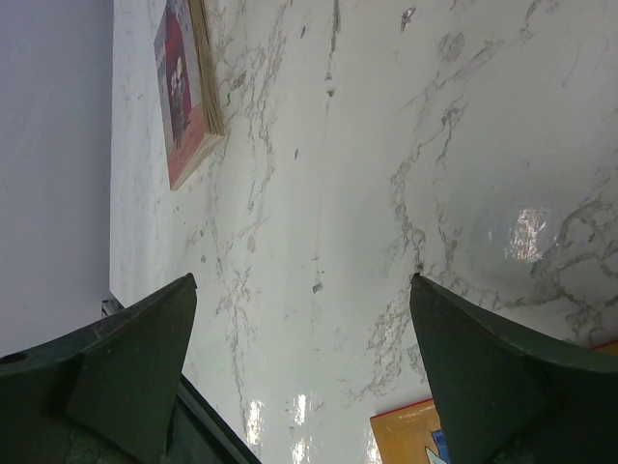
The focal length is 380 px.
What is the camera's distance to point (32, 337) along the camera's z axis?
681 millimetres

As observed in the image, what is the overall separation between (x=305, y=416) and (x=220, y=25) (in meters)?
0.328

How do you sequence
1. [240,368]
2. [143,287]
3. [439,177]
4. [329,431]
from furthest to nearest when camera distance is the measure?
[143,287]
[240,368]
[329,431]
[439,177]

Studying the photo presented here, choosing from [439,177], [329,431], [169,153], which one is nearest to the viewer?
[439,177]

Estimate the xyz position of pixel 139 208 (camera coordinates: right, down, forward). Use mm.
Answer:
(-241, -35, 540)

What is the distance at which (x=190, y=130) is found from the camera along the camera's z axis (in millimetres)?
360

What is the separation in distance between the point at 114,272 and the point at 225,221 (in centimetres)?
44.5

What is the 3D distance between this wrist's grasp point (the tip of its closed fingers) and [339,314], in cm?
8.1

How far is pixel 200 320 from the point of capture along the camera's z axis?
380 millimetres

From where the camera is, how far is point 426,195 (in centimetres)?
17.5

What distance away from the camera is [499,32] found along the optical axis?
14.8 cm

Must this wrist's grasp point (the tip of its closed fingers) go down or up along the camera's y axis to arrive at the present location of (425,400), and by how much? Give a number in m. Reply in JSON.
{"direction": "down", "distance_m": 0.058}

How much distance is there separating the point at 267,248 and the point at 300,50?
13.8cm

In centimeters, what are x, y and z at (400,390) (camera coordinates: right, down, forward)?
(4.6, 7.9, 18.8)

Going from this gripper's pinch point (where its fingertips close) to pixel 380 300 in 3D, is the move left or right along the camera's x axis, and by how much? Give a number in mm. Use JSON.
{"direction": "right", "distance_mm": 40}

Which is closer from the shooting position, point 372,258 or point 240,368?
point 372,258

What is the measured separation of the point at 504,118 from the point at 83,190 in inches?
29.22

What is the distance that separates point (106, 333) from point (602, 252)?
0.494 ft

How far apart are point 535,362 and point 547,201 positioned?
89 mm

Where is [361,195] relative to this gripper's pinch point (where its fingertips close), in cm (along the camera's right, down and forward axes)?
(3.1, -4.1, 5.8)

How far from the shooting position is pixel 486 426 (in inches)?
3.40

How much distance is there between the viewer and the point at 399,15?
18.5 centimetres

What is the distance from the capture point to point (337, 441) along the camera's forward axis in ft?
0.740

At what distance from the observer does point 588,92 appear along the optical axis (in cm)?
12.6

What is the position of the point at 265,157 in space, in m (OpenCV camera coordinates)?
(-0.032, -0.056, 0.281)

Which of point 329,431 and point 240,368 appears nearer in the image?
point 329,431

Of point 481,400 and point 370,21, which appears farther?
point 370,21
